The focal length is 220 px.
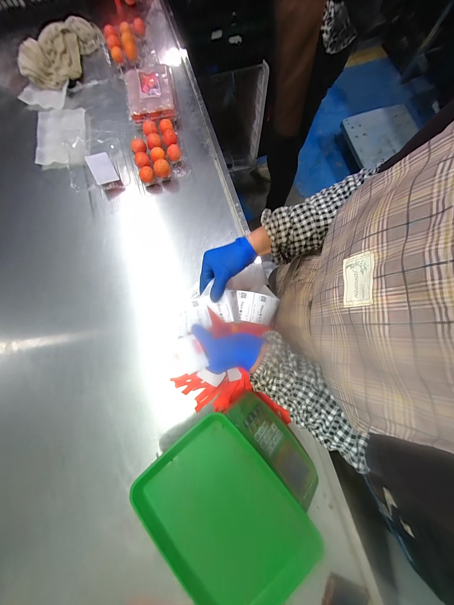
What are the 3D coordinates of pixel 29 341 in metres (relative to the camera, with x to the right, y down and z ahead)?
(-0.470, 0.093, 0.531)

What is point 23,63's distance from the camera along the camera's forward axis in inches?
25.21

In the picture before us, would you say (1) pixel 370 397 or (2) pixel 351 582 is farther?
(2) pixel 351 582

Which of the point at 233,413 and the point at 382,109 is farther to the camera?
the point at 382,109

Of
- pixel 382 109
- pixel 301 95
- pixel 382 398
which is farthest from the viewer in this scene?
pixel 382 109

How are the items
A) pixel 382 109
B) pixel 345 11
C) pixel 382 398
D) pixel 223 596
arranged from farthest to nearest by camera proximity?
pixel 382 109 → pixel 345 11 → pixel 223 596 → pixel 382 398

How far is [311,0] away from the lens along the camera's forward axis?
60.9 centimetres

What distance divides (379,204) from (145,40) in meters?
0.993

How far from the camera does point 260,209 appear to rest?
1539 mm

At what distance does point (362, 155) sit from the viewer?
141.1 cm

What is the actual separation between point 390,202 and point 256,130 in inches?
57.56

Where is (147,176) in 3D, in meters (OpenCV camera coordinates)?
(-0.220, -0.346, 0.612)

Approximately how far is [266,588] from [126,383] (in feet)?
1.496

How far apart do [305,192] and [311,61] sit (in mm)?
903

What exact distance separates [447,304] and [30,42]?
44.86 inches

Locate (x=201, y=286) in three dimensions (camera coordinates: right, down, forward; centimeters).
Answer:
(-5.2, -3.3, 44.8)

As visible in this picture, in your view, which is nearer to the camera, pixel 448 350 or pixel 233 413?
pixel 448 350

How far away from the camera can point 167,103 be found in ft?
2.084

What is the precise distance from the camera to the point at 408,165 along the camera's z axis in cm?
20.8

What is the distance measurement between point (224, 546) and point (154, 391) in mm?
310

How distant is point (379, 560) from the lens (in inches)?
24.58

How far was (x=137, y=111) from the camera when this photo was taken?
63.7cm

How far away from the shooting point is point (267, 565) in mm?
384
